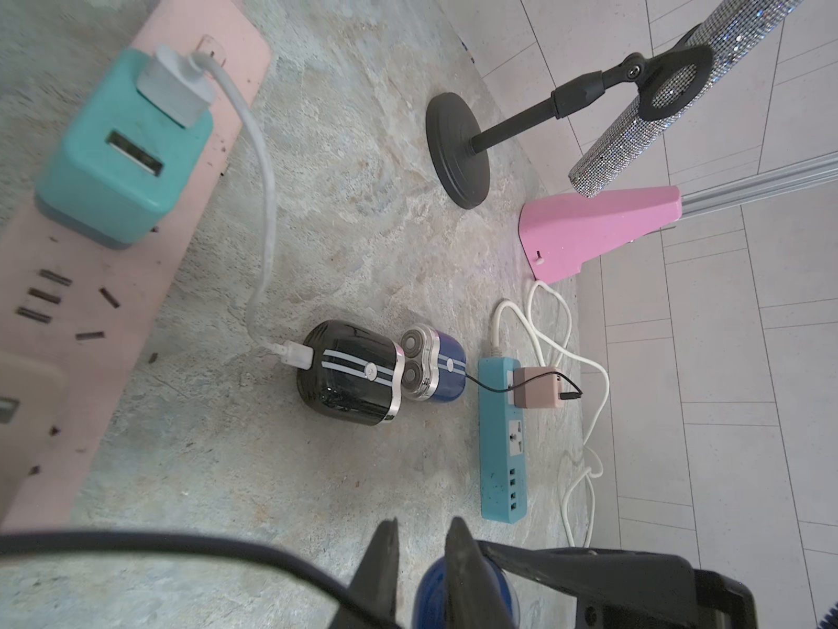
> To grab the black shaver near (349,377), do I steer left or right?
left
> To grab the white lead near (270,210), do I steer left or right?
left
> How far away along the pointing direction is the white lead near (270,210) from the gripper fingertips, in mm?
approx. 133 millimetres
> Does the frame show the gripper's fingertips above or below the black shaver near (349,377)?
below
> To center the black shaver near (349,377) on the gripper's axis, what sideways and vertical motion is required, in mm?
43 millimetres to the left, 26 millimetres down
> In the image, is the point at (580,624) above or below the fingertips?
below
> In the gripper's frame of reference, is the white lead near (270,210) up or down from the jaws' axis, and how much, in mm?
57 millimetres up
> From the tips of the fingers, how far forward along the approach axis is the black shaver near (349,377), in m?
approx. 0.108 metres
